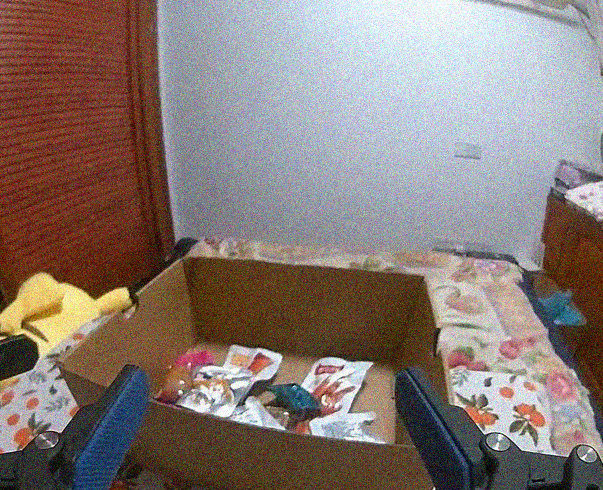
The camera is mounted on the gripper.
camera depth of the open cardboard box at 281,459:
194mm
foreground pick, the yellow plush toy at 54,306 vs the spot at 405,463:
The spot at 405,463
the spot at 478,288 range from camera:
1160mm
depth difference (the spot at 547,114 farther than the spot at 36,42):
980mm
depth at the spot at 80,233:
928mm
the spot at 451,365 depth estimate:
777mm
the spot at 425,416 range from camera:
90mm
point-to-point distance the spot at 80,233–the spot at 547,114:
2410mm
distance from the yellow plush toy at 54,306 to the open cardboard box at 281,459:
673mm
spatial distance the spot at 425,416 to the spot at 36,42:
1124mm
